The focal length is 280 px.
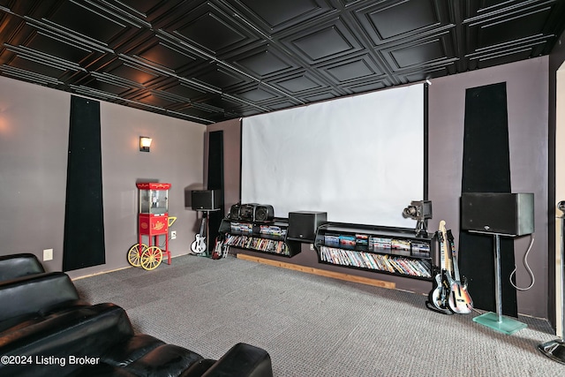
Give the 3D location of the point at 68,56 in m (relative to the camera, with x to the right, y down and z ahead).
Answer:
(-2.15, -1.32, 2.78)

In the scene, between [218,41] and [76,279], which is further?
[76,279]

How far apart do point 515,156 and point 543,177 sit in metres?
0.30

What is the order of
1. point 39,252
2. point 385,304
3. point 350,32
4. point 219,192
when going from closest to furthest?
point 350,32, point 385,304, point 39,252, point 219,192

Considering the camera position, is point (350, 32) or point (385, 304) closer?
point (350, 32)

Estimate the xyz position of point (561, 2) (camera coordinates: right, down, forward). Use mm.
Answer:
(1949, -1304, 1937)

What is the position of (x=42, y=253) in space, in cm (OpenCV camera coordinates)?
(-304, 83, 351)

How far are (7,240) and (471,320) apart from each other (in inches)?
200

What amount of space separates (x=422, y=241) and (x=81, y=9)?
368 cm

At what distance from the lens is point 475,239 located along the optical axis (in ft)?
9.72

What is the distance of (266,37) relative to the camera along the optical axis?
95.7 inches

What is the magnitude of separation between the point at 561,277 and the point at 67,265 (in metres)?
5.34

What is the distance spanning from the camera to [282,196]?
4473 millimetres

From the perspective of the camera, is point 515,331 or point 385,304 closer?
point 515,331

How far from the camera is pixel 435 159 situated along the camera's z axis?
126 inches

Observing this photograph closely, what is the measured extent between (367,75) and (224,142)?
294 cm

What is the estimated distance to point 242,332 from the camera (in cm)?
237

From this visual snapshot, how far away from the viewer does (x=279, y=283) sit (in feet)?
11.8

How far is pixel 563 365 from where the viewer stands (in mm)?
1914

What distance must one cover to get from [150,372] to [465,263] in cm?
311

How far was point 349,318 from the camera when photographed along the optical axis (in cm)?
262

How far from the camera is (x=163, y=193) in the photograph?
4594 mm

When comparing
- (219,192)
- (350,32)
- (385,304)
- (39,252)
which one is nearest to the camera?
(350,32)
